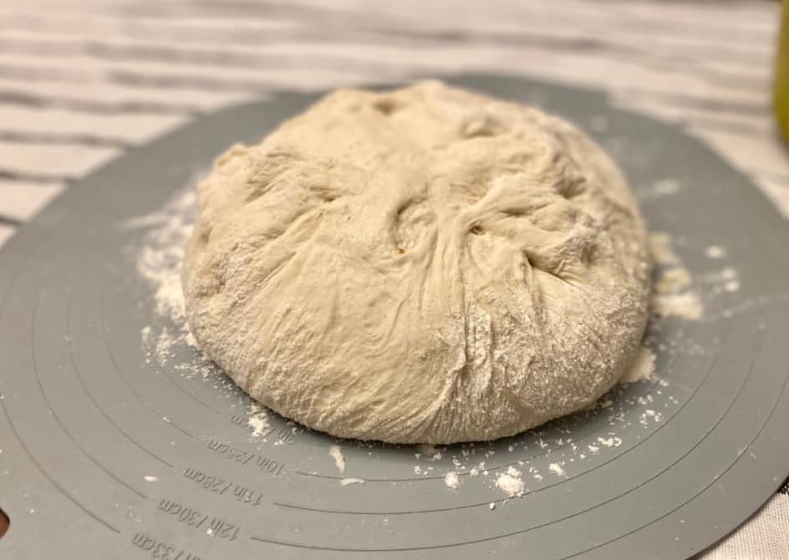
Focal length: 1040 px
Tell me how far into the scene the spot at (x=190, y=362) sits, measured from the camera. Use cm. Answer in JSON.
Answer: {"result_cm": 44.2}
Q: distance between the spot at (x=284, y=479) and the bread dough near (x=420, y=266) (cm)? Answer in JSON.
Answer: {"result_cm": 9.9}
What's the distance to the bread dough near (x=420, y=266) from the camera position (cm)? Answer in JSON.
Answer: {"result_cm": 41.3}
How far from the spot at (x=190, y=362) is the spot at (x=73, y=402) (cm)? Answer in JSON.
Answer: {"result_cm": 5.0}
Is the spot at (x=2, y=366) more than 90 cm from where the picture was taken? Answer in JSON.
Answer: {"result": false}
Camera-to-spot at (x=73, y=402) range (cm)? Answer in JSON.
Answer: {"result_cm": 42.5}
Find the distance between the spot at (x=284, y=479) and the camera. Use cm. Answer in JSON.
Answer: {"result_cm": 40.1}
